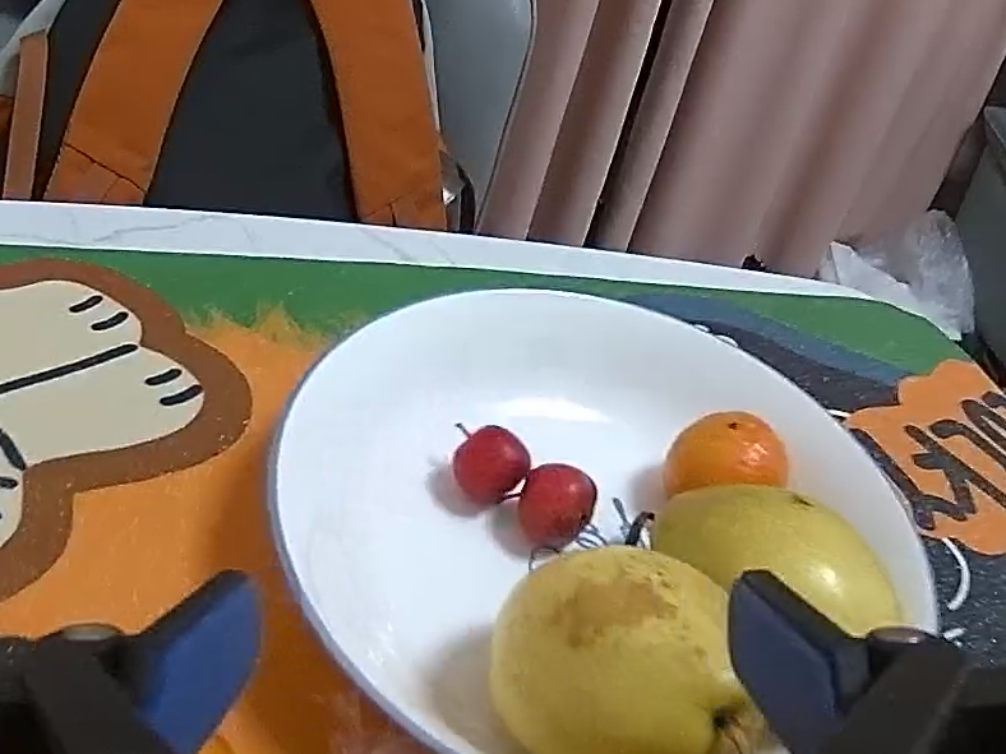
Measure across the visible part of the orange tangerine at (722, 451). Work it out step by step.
Real size ≈ 4.2 cm
Edge pixels: (664, 458), (785, 445)
Size in pixels = √((785 − 664)² + (458 − 445)²) = 122 px
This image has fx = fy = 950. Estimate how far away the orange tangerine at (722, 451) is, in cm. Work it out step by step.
Depth = focal length × real size / size in pixels = 950 × 4.2 / 122 = 32.7 cm
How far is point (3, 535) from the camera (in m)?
0.256
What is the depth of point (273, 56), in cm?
61.6
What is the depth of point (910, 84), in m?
1.770
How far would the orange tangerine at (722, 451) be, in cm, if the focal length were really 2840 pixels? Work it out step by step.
Depth = focal length × real size / size in pixels = 2840 × 4.2 / 122 = 97.8 cm
